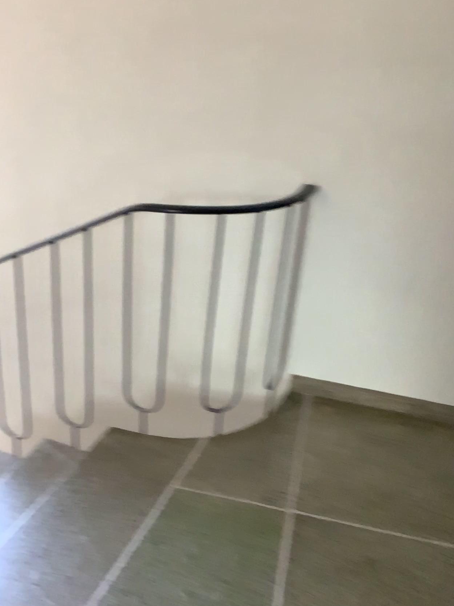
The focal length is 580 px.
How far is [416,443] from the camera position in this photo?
90.8 inches

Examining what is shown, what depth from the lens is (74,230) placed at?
2.07 metres

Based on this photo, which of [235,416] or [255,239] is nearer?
[255,239]

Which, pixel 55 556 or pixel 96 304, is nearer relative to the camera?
pixel 55 556

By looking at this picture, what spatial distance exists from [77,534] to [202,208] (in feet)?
3.64

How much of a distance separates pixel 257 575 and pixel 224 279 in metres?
1.15

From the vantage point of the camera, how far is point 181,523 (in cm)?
189

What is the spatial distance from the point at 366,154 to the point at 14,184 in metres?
1.45

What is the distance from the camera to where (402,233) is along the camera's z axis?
2.20 m

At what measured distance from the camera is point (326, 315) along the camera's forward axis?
2.42 meters

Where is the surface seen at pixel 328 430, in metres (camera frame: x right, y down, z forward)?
(0.41, 0.51, 2.36)

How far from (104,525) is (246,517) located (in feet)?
1.50

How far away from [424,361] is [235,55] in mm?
1407

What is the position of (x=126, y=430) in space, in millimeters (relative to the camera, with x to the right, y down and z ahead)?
(-419, 531, 2459)

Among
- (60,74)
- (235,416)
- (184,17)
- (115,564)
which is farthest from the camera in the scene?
(235,416)

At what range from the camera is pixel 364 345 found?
8.00ft

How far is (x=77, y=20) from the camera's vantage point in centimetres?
213

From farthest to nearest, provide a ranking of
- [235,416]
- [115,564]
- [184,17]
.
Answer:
[235,416], [184,17], [115,564]

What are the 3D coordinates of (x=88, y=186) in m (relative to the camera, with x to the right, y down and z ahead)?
(-0.57, -0.48, 2.41)

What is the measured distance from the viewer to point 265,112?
212cm

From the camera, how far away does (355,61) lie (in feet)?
6.47

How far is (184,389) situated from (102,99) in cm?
131

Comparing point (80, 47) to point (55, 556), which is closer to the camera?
point (55, 556)
